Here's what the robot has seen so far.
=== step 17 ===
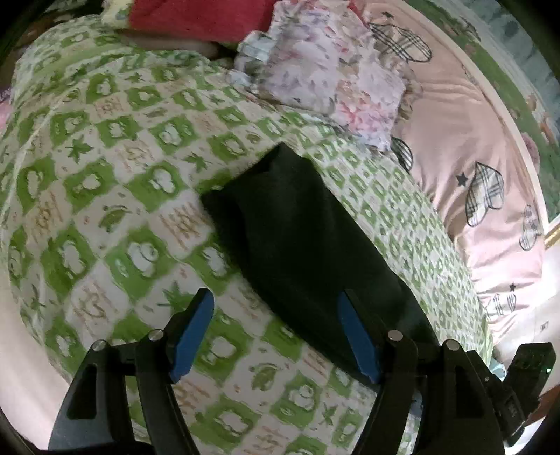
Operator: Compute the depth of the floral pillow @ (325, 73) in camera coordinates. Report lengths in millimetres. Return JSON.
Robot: {"result_mm": 286}
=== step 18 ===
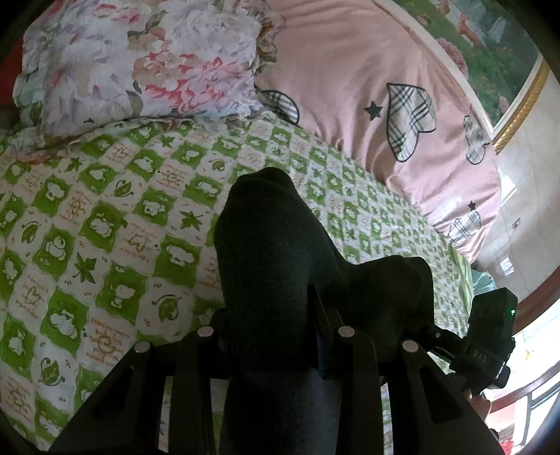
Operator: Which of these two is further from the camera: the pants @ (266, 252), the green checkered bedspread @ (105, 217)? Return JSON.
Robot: {"result": "green checkered bedspread"}
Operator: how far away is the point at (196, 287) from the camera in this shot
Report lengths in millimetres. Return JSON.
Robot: {"result_mm": 175}
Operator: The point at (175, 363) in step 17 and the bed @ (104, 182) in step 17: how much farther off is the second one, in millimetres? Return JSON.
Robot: {"result_mm": 63}
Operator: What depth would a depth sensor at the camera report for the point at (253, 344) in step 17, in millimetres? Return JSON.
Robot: {"result_mm": 142}
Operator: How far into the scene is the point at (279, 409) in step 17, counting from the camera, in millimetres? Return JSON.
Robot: {"result_mm": 125}
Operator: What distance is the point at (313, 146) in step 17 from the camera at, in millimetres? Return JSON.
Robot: {"result_mm": 318}
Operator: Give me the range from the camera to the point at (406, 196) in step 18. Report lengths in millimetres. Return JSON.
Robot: {"result_mm": 530}
